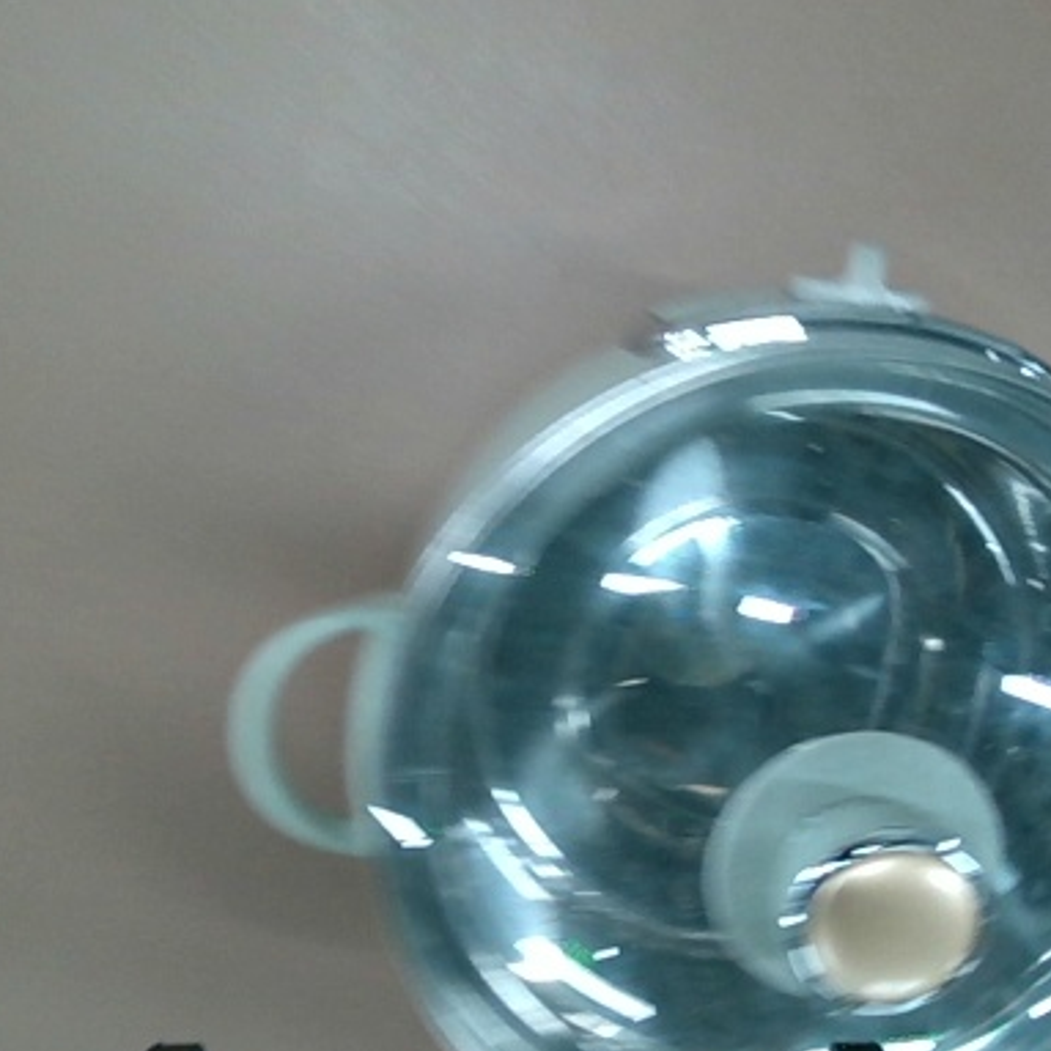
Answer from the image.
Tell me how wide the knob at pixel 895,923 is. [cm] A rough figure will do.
4

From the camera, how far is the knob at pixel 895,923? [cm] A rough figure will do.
23

